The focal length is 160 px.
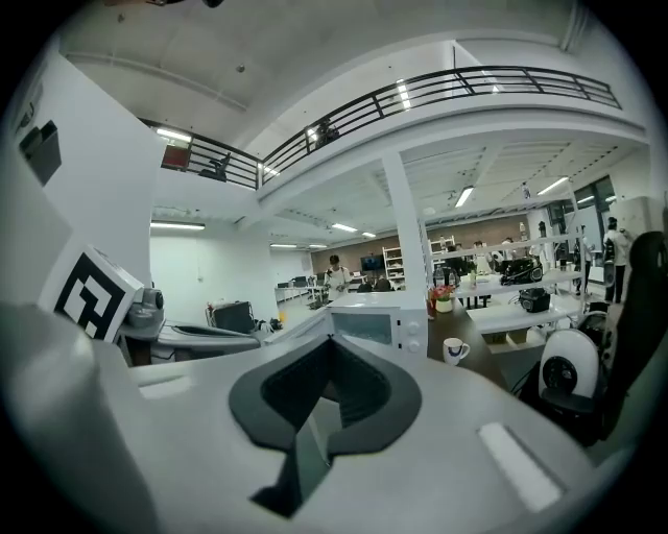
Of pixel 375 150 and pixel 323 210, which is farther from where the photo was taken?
pixel 323 210

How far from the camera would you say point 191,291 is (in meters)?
2.502

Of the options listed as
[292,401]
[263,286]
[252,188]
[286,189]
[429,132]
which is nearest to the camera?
[292,401]

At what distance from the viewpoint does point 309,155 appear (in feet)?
6.237

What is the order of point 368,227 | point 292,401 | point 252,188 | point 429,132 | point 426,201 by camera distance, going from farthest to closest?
point 368,227
point 426,201
point 252,188
point 429,132
point 292,401

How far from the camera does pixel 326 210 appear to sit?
3696 mm

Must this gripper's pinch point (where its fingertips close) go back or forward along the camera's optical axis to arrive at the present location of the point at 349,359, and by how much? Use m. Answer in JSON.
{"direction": "back", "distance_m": 0.021}

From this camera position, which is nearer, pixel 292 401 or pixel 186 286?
pixel 292 401

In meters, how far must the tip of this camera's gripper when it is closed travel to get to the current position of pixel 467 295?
1.752

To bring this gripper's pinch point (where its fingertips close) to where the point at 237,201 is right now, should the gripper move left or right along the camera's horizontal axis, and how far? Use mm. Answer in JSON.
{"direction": "left", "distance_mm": 1669}

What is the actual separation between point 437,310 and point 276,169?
3.501m

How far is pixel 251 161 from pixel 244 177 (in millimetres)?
596

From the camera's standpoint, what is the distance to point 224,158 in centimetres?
252.9

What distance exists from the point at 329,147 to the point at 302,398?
226.8 cm

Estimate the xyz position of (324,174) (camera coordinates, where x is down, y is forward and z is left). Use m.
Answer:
(-1.186, 1.923, 0.118)

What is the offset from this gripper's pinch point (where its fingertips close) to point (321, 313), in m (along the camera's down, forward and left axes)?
(0.154, 0.542, 0.040)

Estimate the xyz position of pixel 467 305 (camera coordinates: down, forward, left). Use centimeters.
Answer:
(98.6, 310.2, -324.7)

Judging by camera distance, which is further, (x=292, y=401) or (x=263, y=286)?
(x=263, y=286)

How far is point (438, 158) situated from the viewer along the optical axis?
71.61 inches

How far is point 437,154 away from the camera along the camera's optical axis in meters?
1.750

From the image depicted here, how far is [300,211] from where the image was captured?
3.523 metres

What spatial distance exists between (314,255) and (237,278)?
2960 mm

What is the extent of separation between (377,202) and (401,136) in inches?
87.62

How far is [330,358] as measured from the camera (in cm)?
10.0

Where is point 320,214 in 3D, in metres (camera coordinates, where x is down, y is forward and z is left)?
(-1.293, 3.958, 0.311)

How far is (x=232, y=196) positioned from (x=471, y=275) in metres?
3.510

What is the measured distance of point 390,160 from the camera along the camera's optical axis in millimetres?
1461
